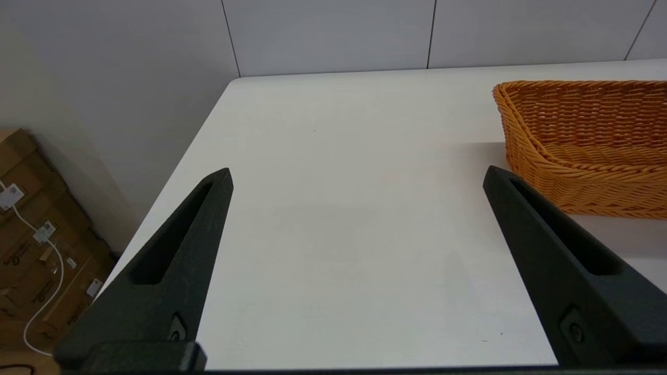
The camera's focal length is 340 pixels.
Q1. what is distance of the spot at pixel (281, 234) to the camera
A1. Around 36.9 centimeters

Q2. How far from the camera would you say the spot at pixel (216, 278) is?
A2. Around 32.8 centimeters

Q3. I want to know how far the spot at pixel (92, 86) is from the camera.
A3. Around 68.4 centimeters

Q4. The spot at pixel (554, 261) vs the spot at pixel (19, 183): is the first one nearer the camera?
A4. Yes

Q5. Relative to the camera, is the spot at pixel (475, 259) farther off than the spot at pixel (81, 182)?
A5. No

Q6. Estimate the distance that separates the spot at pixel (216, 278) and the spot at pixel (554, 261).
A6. Around 30.6 centimeters

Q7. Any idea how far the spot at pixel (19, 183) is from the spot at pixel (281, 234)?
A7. Around 76.9 centimeters

